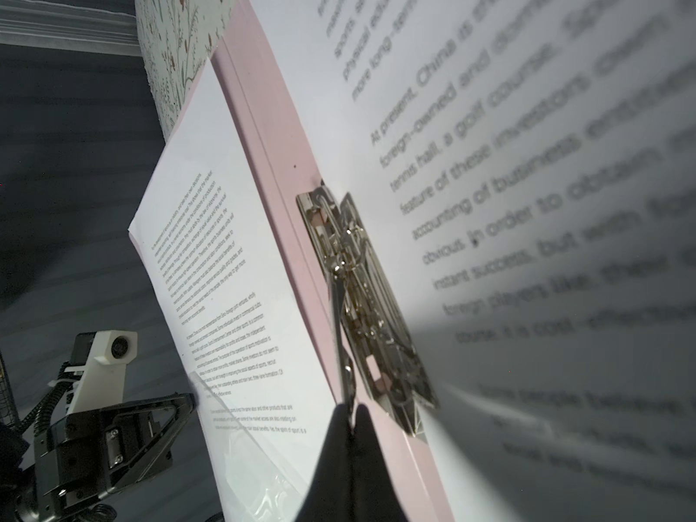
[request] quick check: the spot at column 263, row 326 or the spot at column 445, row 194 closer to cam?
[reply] spot at column 445, row 194
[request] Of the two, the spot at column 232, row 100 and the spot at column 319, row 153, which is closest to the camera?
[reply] spot at column 319, row 153
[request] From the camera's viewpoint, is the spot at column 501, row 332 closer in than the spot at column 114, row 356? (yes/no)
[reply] yes
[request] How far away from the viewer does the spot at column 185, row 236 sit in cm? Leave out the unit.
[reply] 21.5
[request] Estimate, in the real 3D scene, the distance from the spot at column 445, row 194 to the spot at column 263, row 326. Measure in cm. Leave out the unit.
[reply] 13.1
